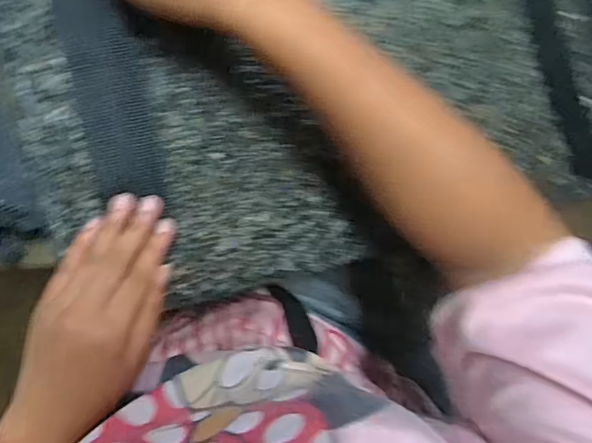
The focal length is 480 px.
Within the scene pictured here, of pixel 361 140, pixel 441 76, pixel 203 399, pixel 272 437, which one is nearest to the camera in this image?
pixel 272 437

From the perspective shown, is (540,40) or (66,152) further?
(540,40)

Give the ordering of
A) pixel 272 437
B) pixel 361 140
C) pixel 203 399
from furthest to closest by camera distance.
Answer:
1. pixel 203 399
2. pixel 361 140
3. pixel 272 437

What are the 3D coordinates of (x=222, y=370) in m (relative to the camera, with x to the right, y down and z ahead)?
(-0.056, 0.108, 0.354)

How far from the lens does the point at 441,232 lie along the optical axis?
0.974 feet

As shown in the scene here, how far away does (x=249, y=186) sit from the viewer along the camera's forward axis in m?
0.339

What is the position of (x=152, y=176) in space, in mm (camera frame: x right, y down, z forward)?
(-101, -32, 320)

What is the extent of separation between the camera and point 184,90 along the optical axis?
32.2cm

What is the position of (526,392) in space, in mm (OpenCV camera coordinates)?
(101, 76, 240)

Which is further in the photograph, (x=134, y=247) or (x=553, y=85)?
(x=553, y=85)

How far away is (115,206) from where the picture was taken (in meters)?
0.305

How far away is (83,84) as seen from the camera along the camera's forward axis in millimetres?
305

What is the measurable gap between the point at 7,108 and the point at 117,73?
7.6cm

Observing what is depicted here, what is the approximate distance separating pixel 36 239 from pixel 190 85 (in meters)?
0.149

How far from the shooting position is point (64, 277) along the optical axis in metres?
0.290

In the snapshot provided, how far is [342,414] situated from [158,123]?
21.3 centimetres

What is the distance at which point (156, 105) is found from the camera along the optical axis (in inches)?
12.53

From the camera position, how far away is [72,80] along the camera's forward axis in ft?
0.993

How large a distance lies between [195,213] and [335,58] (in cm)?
14.0

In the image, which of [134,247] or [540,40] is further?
[540,40]

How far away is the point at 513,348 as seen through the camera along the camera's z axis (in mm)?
248

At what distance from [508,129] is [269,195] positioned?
0.194 metres

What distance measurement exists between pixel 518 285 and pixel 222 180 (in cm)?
18.7
